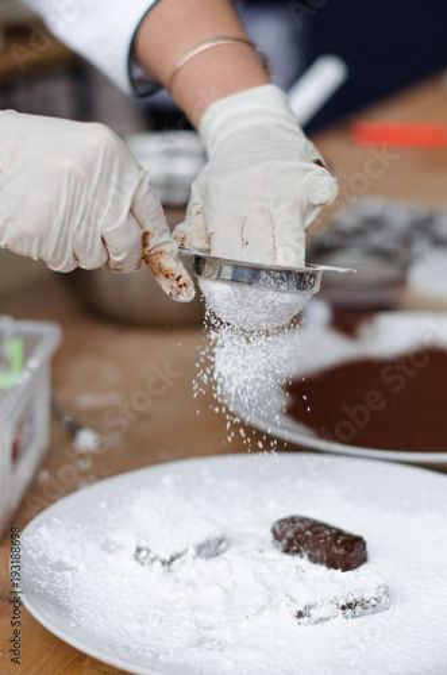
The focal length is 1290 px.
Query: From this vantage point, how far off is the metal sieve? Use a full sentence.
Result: The distance between the lens and the metal sieve is 80.9cm.
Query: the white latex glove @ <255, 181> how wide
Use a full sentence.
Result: The white latex glove @ <255, 181> has a width of 9.6cm.
